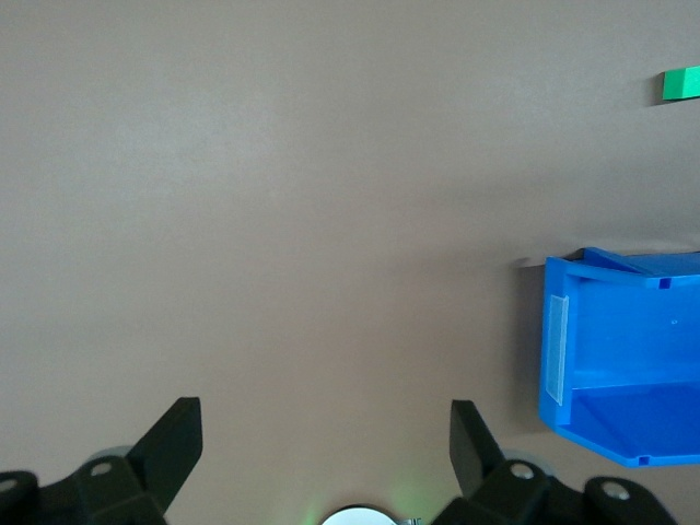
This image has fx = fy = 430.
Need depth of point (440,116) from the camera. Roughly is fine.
About 57 centimetres

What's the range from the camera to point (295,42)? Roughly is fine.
About 55 centimetres

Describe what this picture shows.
A robot gripper's two black fingers reach in over a plain grey surface, with an empty-looking blue plastic bin at the right and a small green block near the top right corner.

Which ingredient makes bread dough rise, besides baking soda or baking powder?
Yeast

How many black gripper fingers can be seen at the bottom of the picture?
There are two gripper fingers.

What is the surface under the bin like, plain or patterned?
Plain and greyish

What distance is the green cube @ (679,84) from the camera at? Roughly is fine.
About 55 centimetres

